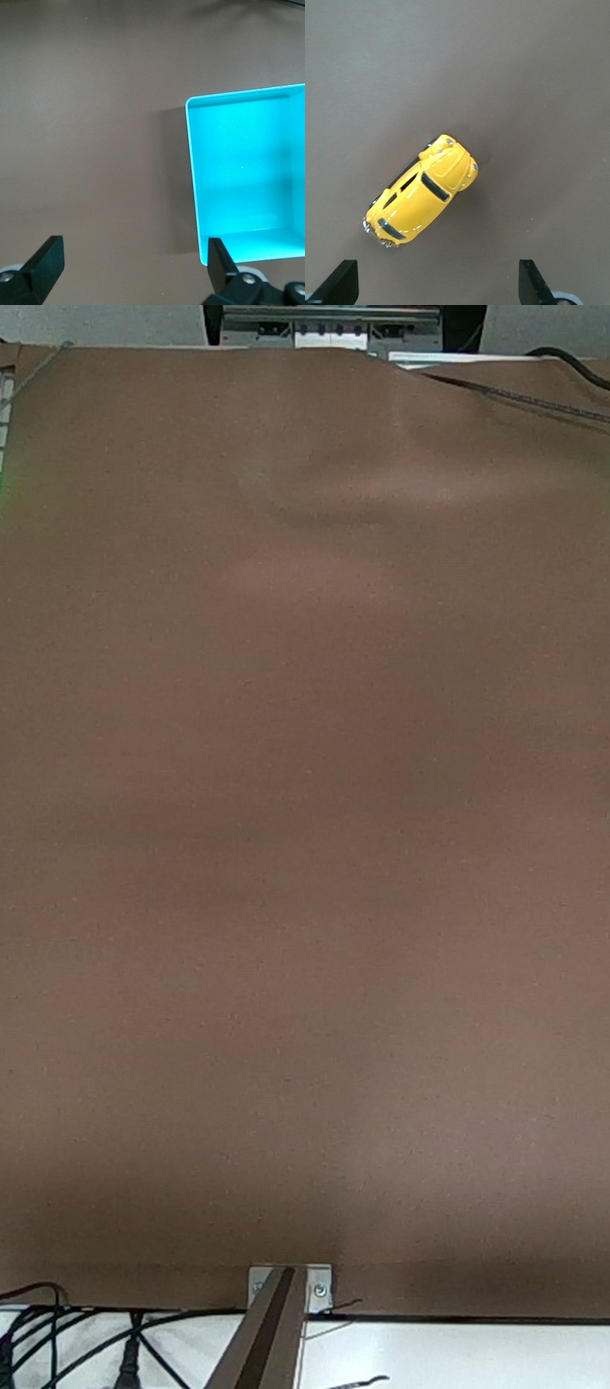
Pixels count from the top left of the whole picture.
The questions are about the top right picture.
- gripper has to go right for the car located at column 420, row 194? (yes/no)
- No.
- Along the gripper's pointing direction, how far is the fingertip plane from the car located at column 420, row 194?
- 2.2 in.
